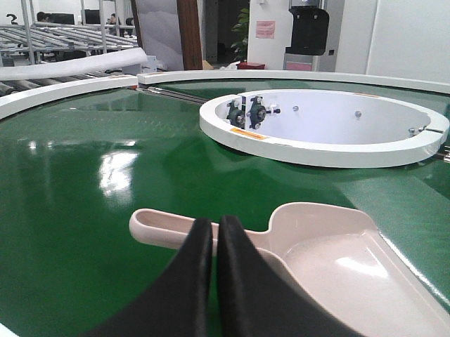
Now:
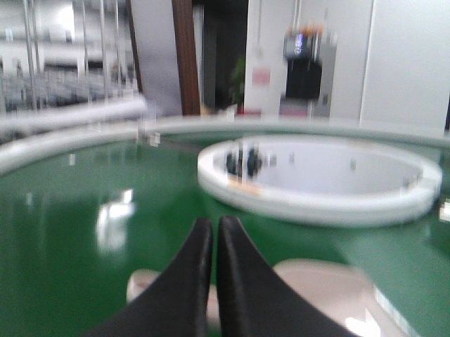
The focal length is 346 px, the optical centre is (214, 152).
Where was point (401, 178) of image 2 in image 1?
[406, 127]
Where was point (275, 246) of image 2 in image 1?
[278, 188]
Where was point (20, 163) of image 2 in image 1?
[20, 110]
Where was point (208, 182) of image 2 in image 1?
[210, 130]
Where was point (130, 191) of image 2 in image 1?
[132, 137]
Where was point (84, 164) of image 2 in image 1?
[84, 112]
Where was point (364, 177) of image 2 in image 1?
[368, 127]
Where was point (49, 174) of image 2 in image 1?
[50, 121]
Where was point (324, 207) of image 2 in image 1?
[328, 151]
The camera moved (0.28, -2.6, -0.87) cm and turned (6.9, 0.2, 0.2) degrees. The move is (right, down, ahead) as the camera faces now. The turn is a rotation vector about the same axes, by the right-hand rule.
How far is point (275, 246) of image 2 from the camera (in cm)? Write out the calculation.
In image 1: (278, 188)
Lens distortion: small
Corrected for the turn = (278, 188) rotated by (-6.9, -0.2, -0.2) degrees = (278, 231)
Shift in y = 231 - 246 = -15 px
Pixels from centre = 231 - 152 = 79 px
Depth = (focal length * move down - pixels from centre * move ahead) / shift = (346 * (-2.6) - 79 * (-0.87)) / (-15) = (-899.6 - (-68.73)) / (-15) = -830.87 / (-15) = 55.4 cm
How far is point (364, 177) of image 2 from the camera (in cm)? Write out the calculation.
In image 1: (368, 127)
Lens distortion: small
Corrected for the turn = (368, 127) rotated by (-6.9, -0.2, -0.2) degrees = (366, 168)
Shift in y = 168 - 177 = -9 px, too small to triangulate
Estimated depth ≈ 108.1 cm
